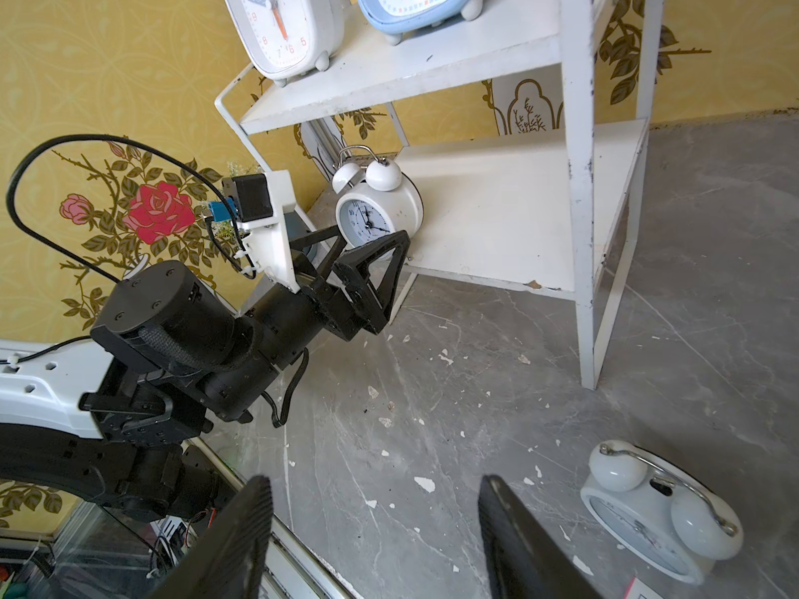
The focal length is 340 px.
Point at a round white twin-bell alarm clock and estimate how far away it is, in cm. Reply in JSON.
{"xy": [379, 208], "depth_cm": 31.6}
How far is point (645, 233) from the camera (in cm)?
43.6
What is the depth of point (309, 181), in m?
0.98
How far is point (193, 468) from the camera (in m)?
0.48
